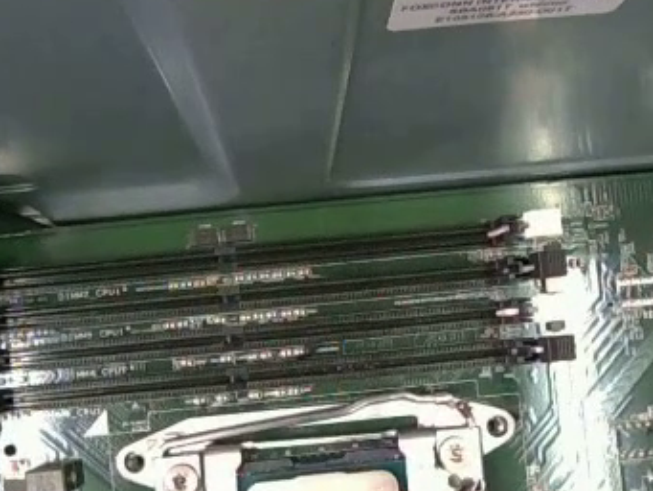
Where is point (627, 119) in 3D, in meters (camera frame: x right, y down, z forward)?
(0.062, -0.026, 0.161)

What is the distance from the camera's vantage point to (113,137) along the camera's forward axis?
142 mm

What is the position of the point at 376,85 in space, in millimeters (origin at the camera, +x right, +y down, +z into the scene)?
(8, -25, 124)

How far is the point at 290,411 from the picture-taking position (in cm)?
19.4

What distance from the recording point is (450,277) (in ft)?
0.66

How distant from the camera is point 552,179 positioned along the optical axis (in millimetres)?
207

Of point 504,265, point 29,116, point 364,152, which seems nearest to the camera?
point 29,116

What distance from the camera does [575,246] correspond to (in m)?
0.20

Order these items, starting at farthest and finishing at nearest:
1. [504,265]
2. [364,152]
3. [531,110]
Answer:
[504,265] → [364,152] → [531,110]

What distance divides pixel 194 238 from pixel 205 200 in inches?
0.43

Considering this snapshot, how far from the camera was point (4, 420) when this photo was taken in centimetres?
19.3

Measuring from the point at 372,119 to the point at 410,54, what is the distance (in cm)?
3.2

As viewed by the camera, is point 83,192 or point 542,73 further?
point 83,192

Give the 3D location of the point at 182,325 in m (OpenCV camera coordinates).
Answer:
(-0.037, 0.021, 0.197)

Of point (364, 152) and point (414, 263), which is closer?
point (364, 152)

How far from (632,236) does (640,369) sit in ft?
0.12

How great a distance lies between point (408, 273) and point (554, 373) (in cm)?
4.7

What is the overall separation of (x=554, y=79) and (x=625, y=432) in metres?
0.11

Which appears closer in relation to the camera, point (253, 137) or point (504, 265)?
point (253, 137)

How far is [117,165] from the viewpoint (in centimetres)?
16.2

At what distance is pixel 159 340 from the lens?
196 mm

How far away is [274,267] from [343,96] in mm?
78

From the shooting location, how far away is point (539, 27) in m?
0.11
